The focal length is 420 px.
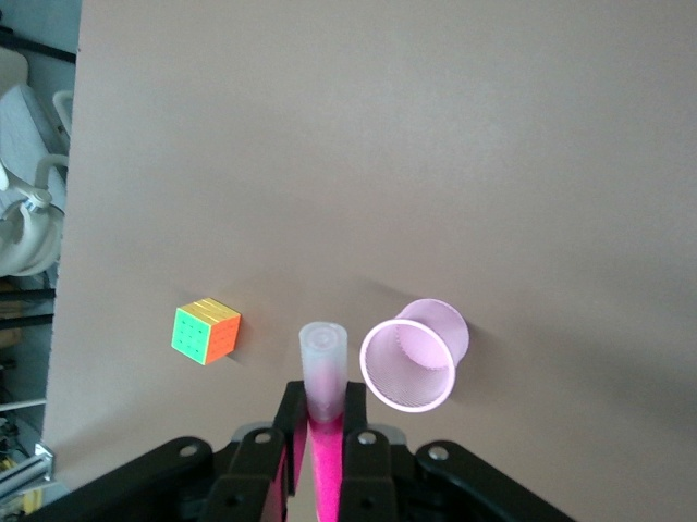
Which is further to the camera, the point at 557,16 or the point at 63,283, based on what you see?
the point at 63,283

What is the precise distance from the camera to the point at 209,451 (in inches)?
4.45

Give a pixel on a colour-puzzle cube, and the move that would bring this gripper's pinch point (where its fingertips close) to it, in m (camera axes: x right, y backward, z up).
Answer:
[206,332], offset (-0.173, -0.370, -0.022)

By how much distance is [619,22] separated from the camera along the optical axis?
35.3cm

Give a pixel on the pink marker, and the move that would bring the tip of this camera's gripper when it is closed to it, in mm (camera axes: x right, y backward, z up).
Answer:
[323,374], offset (1, 21, 25)

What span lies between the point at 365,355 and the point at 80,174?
57.8 centimetres

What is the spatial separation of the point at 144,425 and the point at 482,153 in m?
0.684

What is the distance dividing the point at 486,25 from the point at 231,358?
0.512 meters

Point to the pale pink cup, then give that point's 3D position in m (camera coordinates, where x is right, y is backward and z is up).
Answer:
(411, 359), at (0.068, -0.479, -0.107)

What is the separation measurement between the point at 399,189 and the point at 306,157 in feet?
0.399

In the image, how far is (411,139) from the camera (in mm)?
444

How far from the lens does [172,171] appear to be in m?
0.591

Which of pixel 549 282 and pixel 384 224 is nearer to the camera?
pixel 549 282

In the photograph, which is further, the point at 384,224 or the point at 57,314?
the point at 57,314

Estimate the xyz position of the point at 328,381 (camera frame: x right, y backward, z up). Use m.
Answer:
(-0.008, -0.144, -0.040)

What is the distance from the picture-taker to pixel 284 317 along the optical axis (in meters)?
0.551

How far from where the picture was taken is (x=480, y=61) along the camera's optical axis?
0.403m

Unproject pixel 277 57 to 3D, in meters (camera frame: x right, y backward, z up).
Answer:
(-0.087, -0.493, 0.245)

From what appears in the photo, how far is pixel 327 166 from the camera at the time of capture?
1.609 feet

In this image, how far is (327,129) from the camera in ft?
1.583
